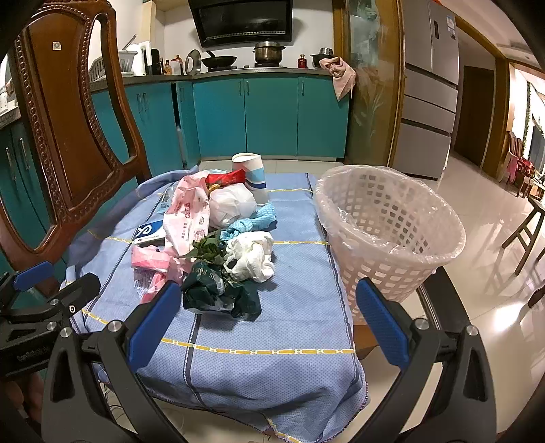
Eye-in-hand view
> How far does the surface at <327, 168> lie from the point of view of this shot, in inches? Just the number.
63.5
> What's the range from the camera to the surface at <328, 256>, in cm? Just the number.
27.1
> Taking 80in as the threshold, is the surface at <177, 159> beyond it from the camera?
No.
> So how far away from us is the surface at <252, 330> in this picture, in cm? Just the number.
18.9
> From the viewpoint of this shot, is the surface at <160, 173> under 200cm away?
Yes.
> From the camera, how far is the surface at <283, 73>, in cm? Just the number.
130.1
